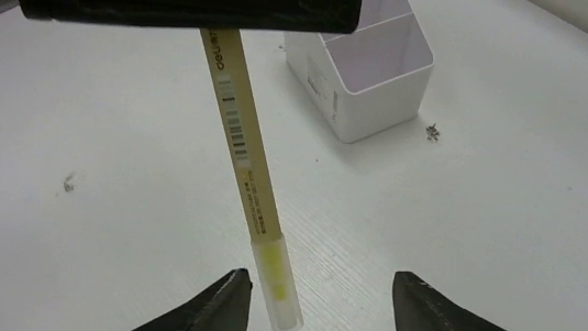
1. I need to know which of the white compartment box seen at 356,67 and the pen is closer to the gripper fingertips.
pen
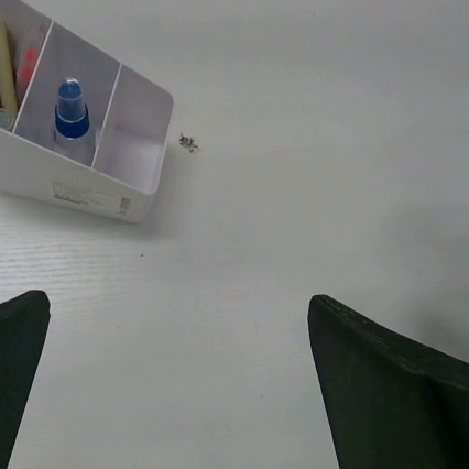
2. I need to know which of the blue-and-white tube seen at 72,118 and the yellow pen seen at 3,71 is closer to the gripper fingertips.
blue-and-white tube
